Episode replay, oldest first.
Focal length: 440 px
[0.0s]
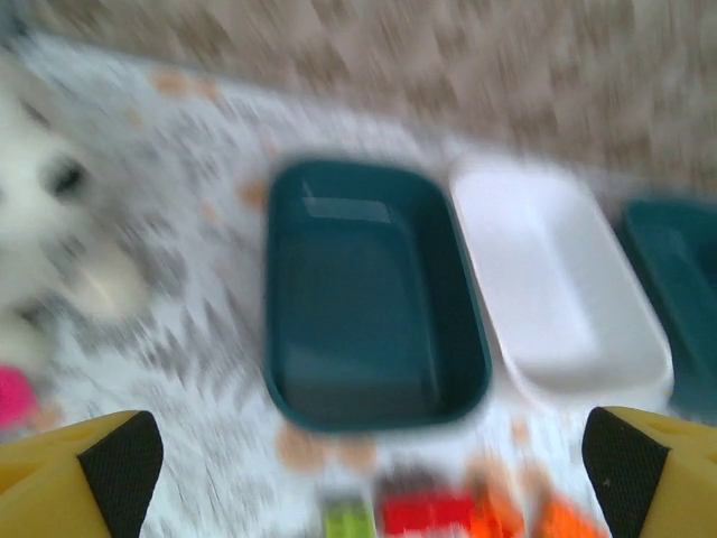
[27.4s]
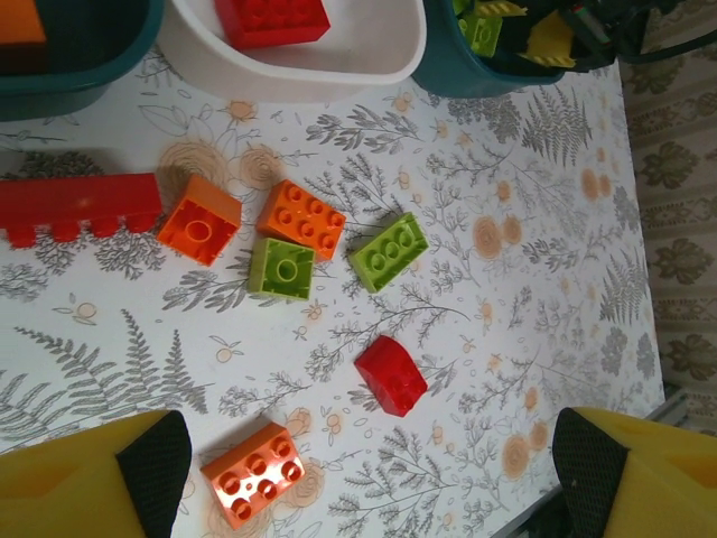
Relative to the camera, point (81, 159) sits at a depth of 8.5 inches.
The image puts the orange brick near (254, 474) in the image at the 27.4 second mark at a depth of 9.1 inches.
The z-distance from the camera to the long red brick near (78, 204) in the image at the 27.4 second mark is 7.4 inches.
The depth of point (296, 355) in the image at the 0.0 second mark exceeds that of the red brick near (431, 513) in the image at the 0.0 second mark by 2.5 inches.
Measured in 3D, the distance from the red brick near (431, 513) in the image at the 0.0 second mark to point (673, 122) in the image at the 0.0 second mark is 22.0 inches.
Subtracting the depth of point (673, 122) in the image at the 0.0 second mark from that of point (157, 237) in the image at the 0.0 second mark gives -6.5 inches.
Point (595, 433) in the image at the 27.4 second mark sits 3.0 inches from the camera.
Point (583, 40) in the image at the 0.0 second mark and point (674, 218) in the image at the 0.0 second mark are 8.9 inches apart.
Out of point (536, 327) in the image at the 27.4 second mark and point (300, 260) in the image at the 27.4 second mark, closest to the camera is point (300, 260) in the image at the 27.4 second mark.
